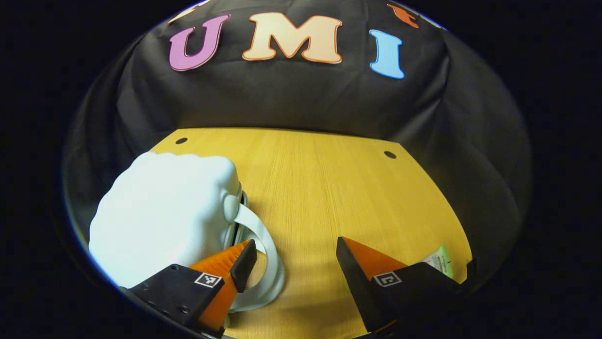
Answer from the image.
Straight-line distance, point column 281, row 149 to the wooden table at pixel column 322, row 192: 22.1 centimetres.
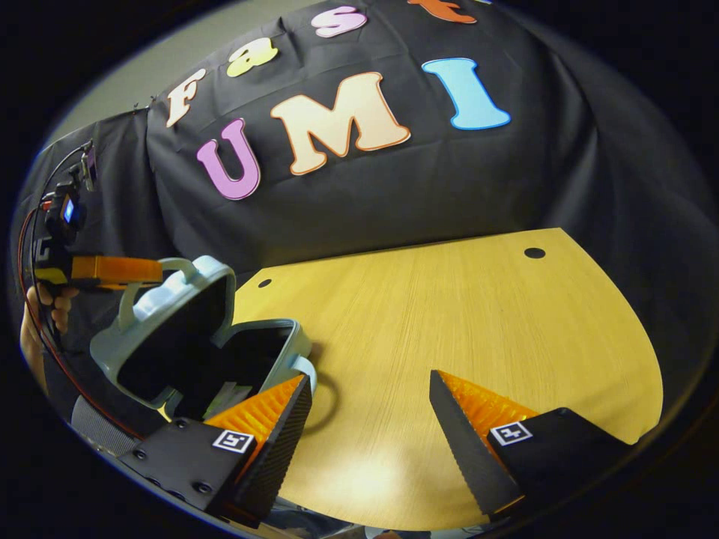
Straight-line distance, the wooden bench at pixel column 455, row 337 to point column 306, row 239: 60.2 centimetres.
